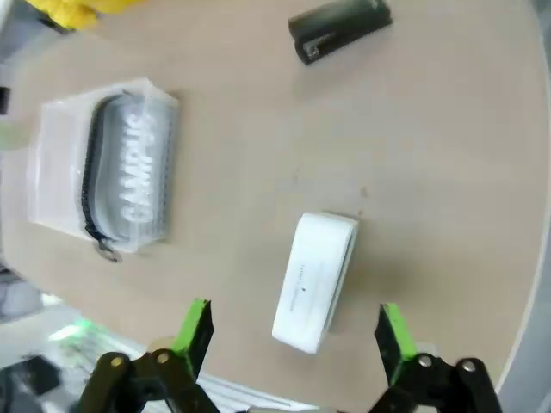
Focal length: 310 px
[request] Find which of the point at (351,278) and the stapler located at (340,26) lies farther from the camera.
(a) the stapler located at (340,26) (b) the point at (351,278)
[reply] (b) the point at (351,278)
[request] Which is nearer to the camera, would you say: the point at (332,367) or the point at (413,117)?
(a) the point at (413,117) (b) the point at (332,367)
[reply] (a) the point at (413,117)
[request] How far away from the viewer does the point at (87,268) sit?
(a) 53cm (b) 103cm (c) 27cm
[reply] (a) 53cm
[request] Need to know if the point at (273,80) is further from the camera than the point at (469,77).
(a) Yes (b) No
[reply] (a) Yes
[request] What is the distance between the camera and the point at (345,332)?
(a) 34cm (b) 19cm
[reply] (a) 34cm
